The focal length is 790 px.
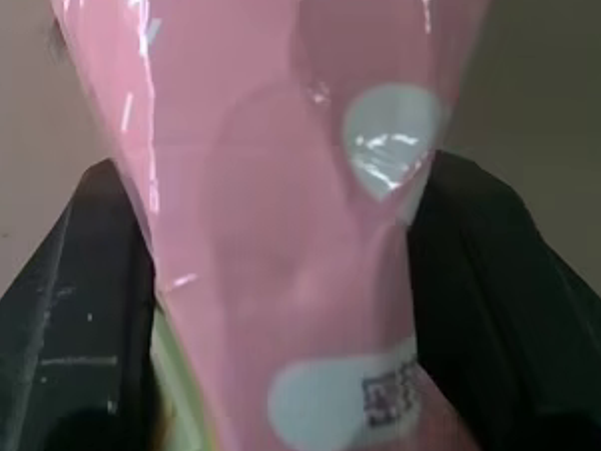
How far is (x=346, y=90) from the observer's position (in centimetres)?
6.3

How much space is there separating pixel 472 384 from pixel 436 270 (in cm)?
1.1

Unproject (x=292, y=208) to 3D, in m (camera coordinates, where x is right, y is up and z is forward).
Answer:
(-0.001, 0.001, 0.061)

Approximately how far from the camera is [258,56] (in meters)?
0.062

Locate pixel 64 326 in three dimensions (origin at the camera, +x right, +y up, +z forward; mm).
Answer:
(-19, -8, 64)

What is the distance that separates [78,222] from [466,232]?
0.038 m

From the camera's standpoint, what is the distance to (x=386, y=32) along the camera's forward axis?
0.063 metres

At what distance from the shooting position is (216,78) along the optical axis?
2.46 inches

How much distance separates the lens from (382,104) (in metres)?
0.063

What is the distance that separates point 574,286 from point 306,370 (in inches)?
1.02

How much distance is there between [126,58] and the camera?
6.5 cm

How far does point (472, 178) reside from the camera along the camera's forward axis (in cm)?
8.1

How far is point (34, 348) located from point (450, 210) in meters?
0.040

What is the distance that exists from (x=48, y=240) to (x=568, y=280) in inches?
1.98

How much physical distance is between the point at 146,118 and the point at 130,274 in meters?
0.014

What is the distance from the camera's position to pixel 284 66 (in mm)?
62

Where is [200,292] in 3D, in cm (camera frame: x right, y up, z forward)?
(-0.8, -0.5, 6.2)

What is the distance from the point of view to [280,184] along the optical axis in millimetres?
62
